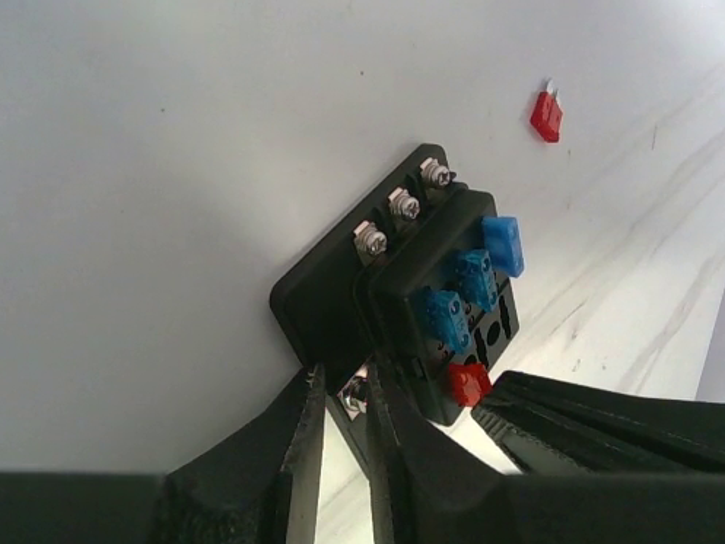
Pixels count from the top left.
- What's the range from the camera to pixel [64, 123]?
- About 9.5cm
- Tell me how far into the scene pixel [244, 72] sits, measured from the camera.
- About 11.9cm
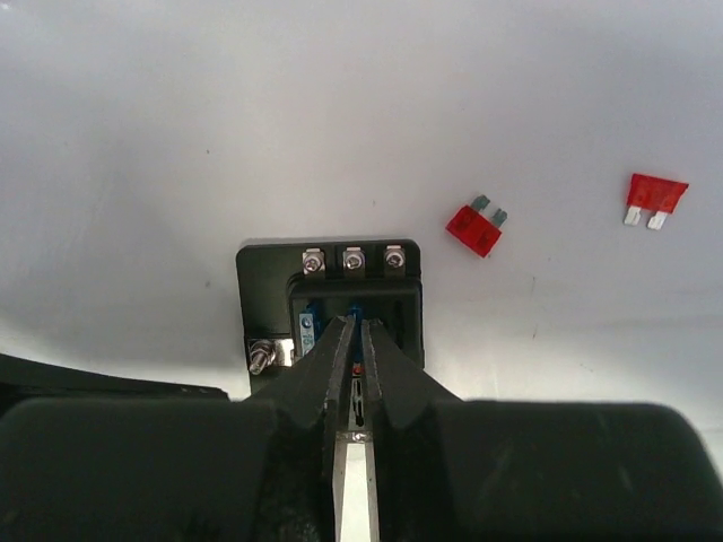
- What's the range from the camera to pixel [566, 366]?
- About 18.3cm
- Tell me how far into the scene pixel [245, 269] sits, measured from the camera.
- About 17.3cm
